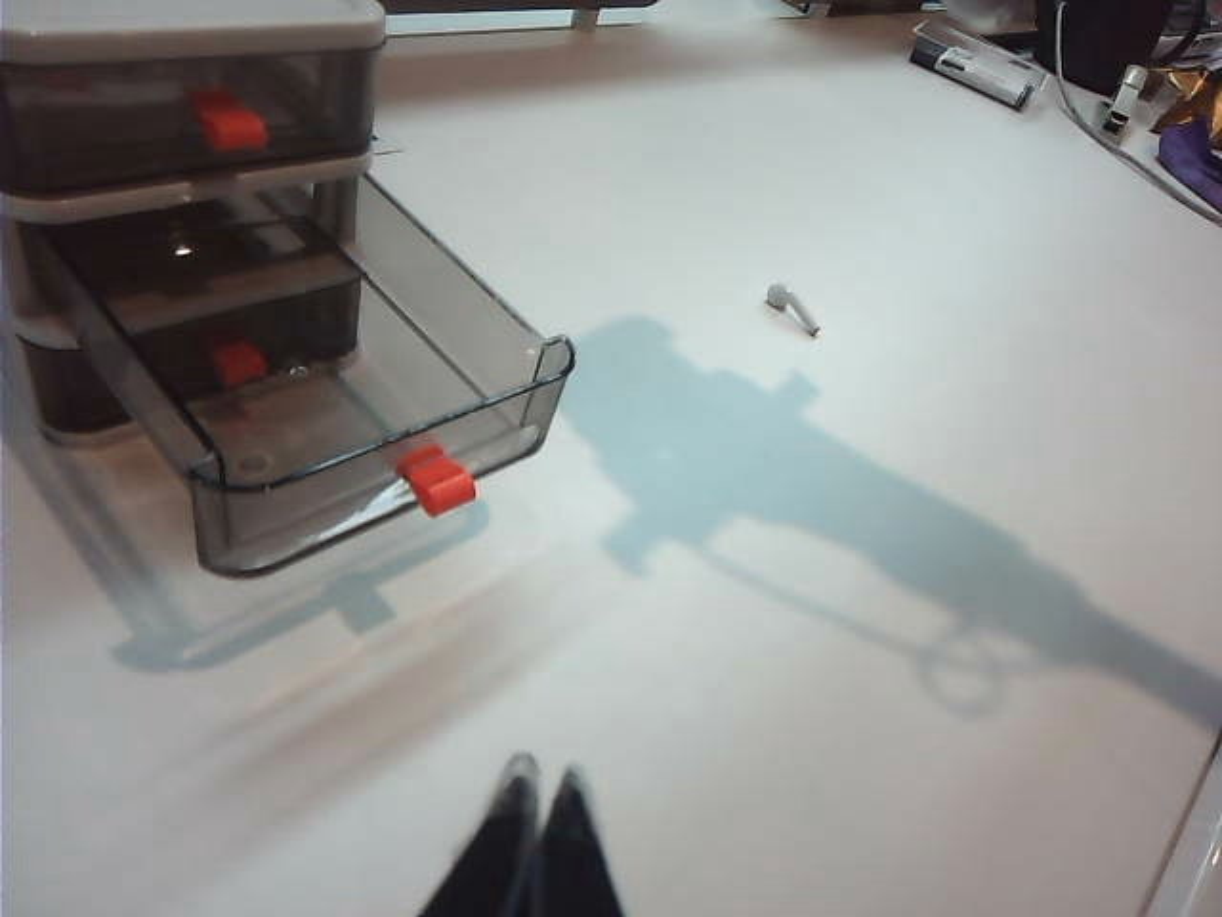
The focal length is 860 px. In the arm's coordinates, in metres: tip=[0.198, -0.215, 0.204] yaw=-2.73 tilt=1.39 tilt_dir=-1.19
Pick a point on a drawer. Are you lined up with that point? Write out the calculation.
Drawer: pixel (319, 434)
Where the gripper would land if lowered vertically: below the image
Offset right in the image ≈ -0.090 m
Offset up in the image ≈ 0.240 m
Image right, in the arm's axes = (cos(yaw), sin(yaw)) = (cos(-2.73), sin(-2.73)) = (-0.916, -0.400)
Image up, in the arm's axes = (-sin(yaw), cos(yaw)) = (0.400, -0.916)
Move = offset right · image right + offset up · image up = -0.090 · (-0.916, -0.400) + 0.240 · (0.400, -0.916) = (0.178, -0.184) m
Target = tip + move = (0.198, -0.215) + (0.178, -0.184) = (0.376, -0.399) m
Distance to move = √(0.178² + (-0.184)²) = 0.256 m
Lined up (within 0.02 m)? 0.256 ≥ 0.02, so no
